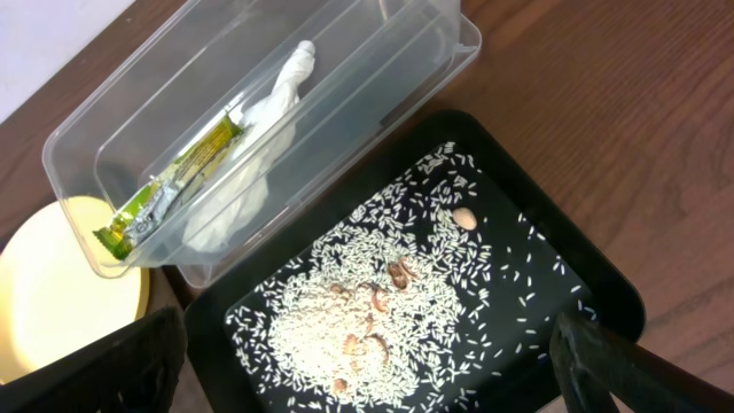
Tell me the gap between the fingertips and the shallow glossy black rectangular tray located at (x=518, y=391). Measure in centimeters. Digits only.
20.2
Sideways distance, fingertips to the yellow plate located at (x=64, y=305)? Measure in centimeters. Digits only. Count right as positive.
-29.1
